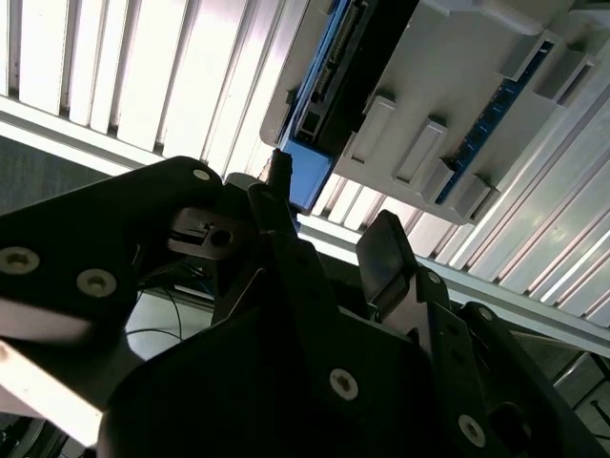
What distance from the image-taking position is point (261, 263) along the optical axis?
9.0cm

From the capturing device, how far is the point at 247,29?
0.27 m

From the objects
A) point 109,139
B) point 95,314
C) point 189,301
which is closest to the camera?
point 95,314

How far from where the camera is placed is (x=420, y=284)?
11.2cm

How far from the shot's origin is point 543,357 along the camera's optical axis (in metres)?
1.47

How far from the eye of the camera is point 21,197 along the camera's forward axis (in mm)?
1271

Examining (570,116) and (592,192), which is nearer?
(570,116)

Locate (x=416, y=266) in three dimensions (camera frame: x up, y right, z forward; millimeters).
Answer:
(-13, 37, 123)

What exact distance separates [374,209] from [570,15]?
0.652 ft

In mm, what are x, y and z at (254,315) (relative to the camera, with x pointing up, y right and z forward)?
(-18, -10, 78)

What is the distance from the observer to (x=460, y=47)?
0.886 ft

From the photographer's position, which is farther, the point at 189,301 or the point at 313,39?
the point at 189,301

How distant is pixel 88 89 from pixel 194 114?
0.09 metres

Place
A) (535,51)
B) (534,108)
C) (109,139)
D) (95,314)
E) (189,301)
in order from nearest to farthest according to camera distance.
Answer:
(95,314)
(535,51)
(534,108)
(109,139)
(189,301)

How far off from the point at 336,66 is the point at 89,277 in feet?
0.39

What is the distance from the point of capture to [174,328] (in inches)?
54.84

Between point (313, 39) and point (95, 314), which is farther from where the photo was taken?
point (313, 39)

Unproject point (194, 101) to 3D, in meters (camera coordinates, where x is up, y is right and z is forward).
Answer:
(0.101, -0.088, 0.302)

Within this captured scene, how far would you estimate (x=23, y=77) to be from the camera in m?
0.29

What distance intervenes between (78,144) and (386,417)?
34.8cm

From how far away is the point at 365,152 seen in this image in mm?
307

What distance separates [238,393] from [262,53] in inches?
10.68

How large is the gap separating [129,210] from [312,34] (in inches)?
9.23
